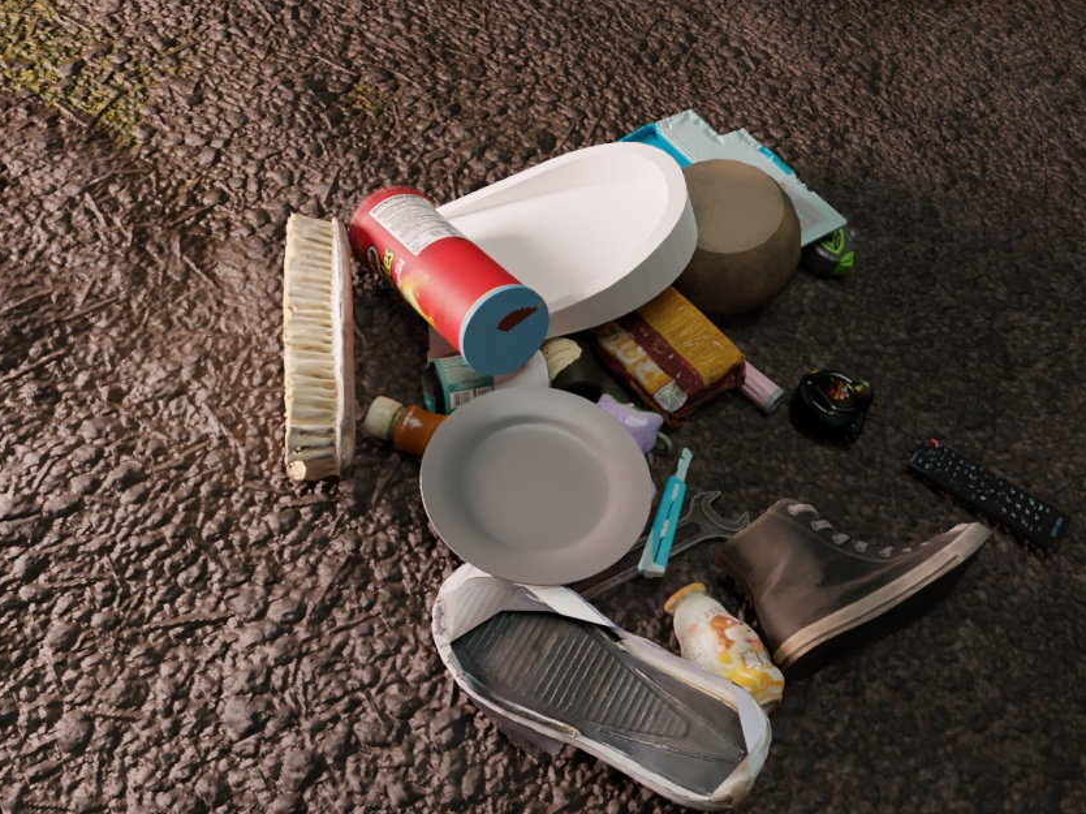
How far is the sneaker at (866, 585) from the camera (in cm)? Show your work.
Opposite edges: (771, 657), (991, 532)
Physical size across the view ≈ 20.7 cm
Size in pixels = sqrt((991 - 771)^2 + (657 - 532)^2) = 253 px
Focal length ≈ 1190 px
Depth = focal length * physical size / size in pixels = 1190 * 20.7 / 253 = 97.4 cm
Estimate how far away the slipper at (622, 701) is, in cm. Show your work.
Opposite edges: (432, 607), (763, 761)
Physical size across the view ≈ 26.1 cm
Size in pixels = sqrt((763 - 432)^2 + (761 - 607)^2) = 365 px
Depth = focal length * physical size / size in pixels = 1190 * 26.1 / 365 = 85.1 cm
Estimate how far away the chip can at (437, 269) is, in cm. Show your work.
Opposite edges: (367, 197), (532, 357)
Physical size across the view ≈ 20.0 cm
Size in pixels = sqrt((532 - 367)^2 + (357 - 197)^2) = 230 px
Depth = focal length * physical size / size in pixels = 1190 * 20.0 / 230 = 103.5 cm
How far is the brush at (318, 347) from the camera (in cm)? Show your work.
Opposite edges: (316, 218), (320, 479)
Physical size across the view ≈ 21.8 cm
Size in pixels = sqrt((320 - 316)^2 + (479 - 218)^2) = 261 px
Depth = focal length * physical size / size in pixels = 1190 * 21.8 / 261 = 99.4 cm
